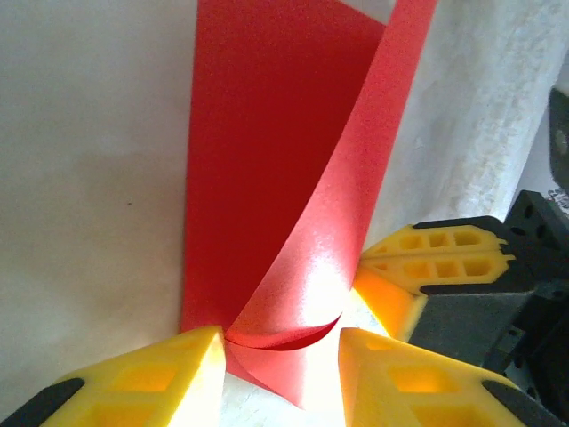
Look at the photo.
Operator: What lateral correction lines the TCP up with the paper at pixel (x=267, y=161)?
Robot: left 4 mm
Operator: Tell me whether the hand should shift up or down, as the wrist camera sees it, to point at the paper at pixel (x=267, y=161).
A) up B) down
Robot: A)
